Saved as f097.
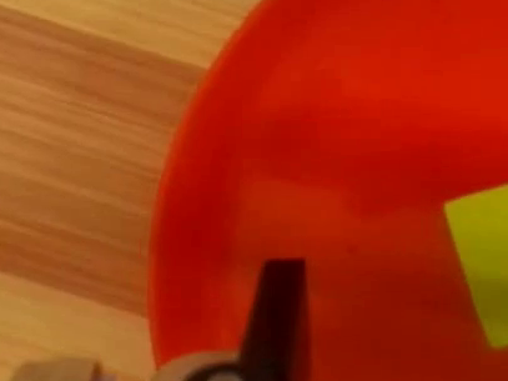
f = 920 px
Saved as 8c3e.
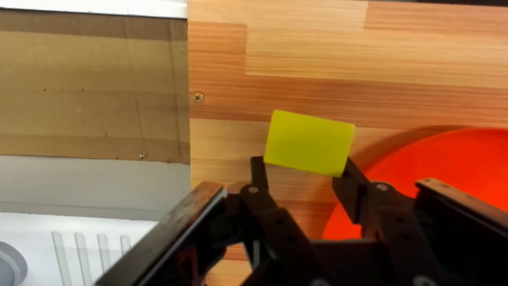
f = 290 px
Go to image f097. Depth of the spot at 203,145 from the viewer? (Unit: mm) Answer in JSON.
{"result_mm": 198}
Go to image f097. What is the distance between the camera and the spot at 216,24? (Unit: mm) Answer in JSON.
{"result_mm": 202}
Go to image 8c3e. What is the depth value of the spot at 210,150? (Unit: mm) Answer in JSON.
{"result_mm": 212}
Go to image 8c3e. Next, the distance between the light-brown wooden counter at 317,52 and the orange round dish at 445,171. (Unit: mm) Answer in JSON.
{"result_mm": 128}
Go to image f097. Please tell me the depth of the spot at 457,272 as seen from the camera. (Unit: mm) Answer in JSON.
{"result_mm": 202}
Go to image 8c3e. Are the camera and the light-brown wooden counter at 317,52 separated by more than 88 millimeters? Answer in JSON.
{"result": true}
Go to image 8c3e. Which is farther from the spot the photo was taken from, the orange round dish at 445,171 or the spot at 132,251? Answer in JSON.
{"result": "orange round dish at 445,171"}
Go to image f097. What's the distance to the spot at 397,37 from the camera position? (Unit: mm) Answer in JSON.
{"result_mm": 190}
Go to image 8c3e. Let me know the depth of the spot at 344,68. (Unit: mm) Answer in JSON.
{"result_mm": 189}
